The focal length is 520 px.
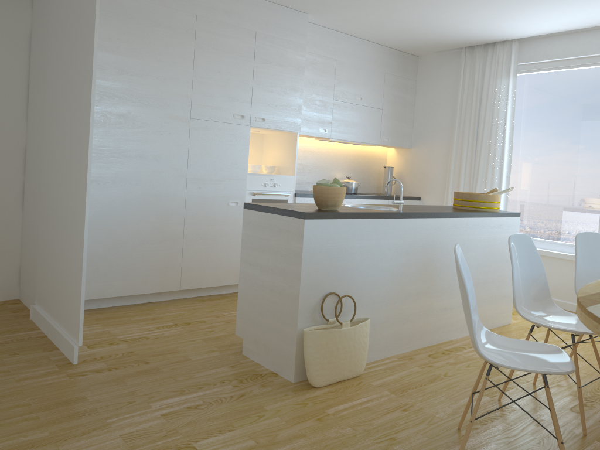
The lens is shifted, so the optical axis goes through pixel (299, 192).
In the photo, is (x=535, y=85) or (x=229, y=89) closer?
(x=229, y=89)

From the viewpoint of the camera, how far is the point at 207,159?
175 inches

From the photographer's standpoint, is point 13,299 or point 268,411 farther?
point 13,299

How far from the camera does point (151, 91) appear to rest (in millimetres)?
4090

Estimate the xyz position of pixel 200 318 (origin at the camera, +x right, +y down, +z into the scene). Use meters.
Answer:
(-0.76, 0.96, 3.95)

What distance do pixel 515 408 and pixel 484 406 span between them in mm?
167

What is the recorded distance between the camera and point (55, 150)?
133 inches

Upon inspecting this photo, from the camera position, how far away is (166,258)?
4.28m

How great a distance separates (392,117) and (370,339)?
3589 millimetres

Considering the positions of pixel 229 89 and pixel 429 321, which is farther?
pixel 229 89

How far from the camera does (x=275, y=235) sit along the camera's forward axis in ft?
9.93

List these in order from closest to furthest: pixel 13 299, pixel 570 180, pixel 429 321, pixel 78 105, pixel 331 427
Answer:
pixel 331 427 < pixel 78 105 < pixel 429 321 < pixel 13 299 < pixel 570 180

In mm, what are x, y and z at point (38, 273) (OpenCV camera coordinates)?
(-1830, 567, 3627)

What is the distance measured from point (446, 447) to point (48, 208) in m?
2.80

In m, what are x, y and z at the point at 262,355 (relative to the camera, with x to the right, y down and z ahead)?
(-0.23, 0.98, 3.10)

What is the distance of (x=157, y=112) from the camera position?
163 inches

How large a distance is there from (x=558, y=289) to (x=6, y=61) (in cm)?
531

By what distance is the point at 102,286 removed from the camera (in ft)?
13.0

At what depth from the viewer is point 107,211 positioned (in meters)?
3.94

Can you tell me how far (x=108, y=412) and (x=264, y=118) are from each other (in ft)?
9.84

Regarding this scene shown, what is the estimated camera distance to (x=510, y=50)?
18.2 feet

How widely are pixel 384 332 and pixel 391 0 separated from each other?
9.30 ft

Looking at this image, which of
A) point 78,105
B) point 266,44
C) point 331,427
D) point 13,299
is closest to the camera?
point 331,427
